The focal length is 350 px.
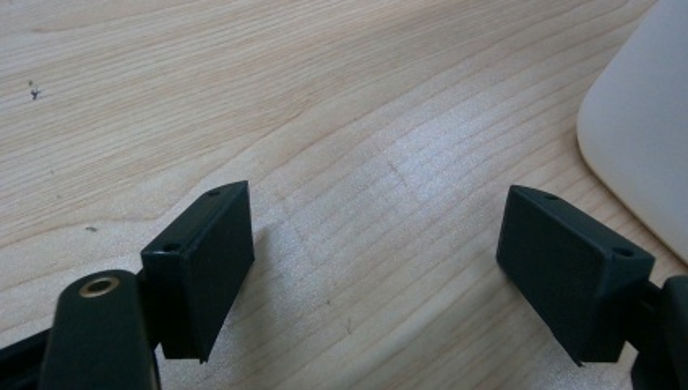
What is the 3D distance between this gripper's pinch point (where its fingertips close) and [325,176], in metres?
0.02

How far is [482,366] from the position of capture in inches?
3.60

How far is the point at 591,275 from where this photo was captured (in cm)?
6.4

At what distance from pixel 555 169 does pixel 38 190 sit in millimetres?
171

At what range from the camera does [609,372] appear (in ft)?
0.26

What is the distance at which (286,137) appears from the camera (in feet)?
0.41

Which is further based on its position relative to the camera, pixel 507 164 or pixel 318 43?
pixel 318 43

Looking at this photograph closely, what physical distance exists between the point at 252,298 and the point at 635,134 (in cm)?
11.9

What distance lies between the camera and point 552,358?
92 mm

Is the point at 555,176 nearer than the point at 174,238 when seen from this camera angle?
No

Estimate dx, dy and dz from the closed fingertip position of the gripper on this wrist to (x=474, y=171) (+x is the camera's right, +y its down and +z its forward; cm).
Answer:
(3.4, -1.6, 0.4)

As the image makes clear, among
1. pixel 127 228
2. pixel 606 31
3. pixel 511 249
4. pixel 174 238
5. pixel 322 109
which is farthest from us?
pixel 606 31

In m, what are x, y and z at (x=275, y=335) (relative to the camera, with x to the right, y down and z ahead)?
(-0.019, 0.038, 0.094)

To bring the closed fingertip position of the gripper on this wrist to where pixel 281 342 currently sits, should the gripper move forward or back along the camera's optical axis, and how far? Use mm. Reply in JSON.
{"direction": "back", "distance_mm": 20}

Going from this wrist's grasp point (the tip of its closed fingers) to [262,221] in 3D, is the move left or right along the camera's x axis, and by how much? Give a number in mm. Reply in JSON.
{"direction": "left", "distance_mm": 35}

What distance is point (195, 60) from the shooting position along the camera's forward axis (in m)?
0.14

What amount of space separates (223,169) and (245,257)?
35 millimetres

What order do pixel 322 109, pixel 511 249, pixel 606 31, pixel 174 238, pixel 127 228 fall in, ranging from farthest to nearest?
pixel 606 31, pixel 322 109, pixel 127 228, pixel 511 249, pixel 174 238

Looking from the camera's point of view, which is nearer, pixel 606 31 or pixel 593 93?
pixel 593 93

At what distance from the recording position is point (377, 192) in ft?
0.37

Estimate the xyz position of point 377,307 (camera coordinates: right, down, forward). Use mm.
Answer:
(9, 31, 98)

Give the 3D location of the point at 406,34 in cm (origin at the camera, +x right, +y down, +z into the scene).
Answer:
(2.6, -6.8, 14.8)

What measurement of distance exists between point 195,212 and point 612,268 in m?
0.08

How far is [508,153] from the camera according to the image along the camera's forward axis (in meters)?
0.12

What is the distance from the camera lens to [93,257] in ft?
0.34

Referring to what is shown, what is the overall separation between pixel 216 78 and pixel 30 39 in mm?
84
